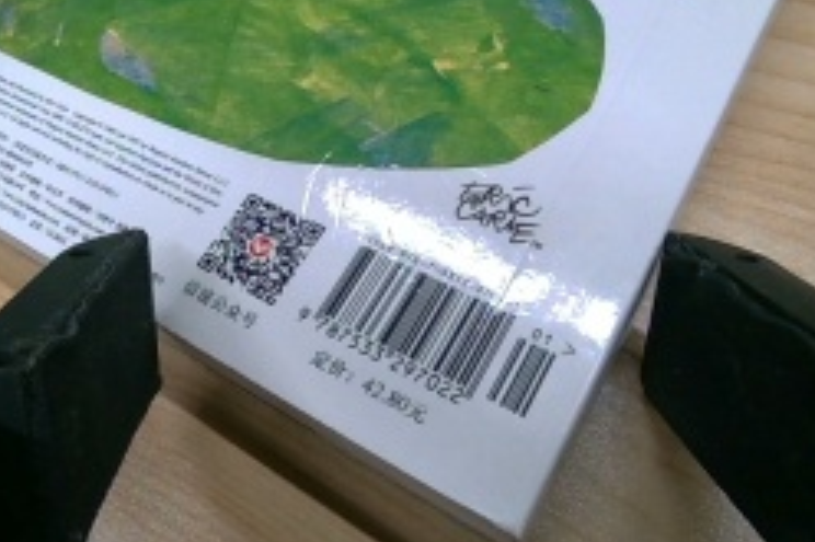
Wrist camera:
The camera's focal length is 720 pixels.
Taking the top-left corner as the origin, which would have the minimum y pixel coordinate, the book near (369, 70) or the barcode near (392, 303)? the book
Scanning this photo from top to bottom, which of the book near (369, 70) or the barcode near (392, 303) do you reach last? the barcode
